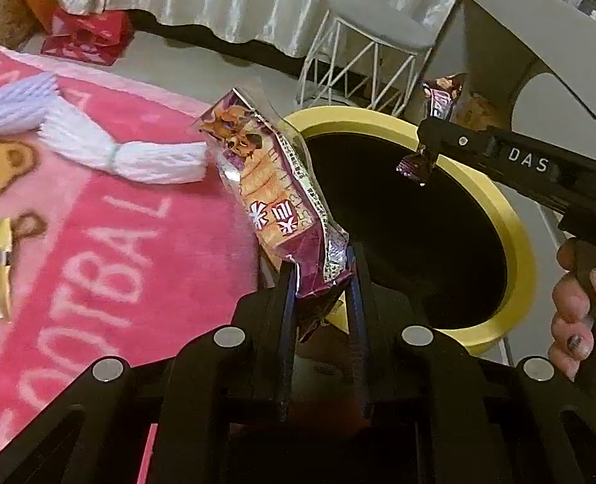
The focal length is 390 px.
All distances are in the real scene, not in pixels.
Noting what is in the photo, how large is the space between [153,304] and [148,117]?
0.591ft

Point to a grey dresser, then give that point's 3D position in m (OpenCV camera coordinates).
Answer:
(541, 17), at (0.552, -0.479, 0.651)

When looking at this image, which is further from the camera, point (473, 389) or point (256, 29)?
point (256, 29)

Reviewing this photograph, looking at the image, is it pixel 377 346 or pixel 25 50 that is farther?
pixel 25 50

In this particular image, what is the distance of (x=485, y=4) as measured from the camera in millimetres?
918

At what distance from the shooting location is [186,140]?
0.322m

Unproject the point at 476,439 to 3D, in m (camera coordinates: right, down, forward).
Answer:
(0.027, 0.033, 0.053)

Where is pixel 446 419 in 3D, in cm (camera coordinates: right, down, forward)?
(2.4, 3.1, 5.8)

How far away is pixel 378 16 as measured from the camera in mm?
1022

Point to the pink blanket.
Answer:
(114, 273)

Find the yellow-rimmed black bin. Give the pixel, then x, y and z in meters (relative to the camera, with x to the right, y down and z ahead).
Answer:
[513,223], at (0.218, -0.011, 0.358)

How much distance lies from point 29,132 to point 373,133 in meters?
0.338

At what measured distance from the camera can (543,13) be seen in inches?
25.42

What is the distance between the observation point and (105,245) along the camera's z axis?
0.777 feet

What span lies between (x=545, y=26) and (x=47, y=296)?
95.5 cm

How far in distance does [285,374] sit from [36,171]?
0.270 meters

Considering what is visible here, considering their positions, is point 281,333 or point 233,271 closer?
point 281,333

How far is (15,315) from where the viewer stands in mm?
184

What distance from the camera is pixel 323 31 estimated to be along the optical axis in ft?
3.708

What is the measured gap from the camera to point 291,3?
1177mm
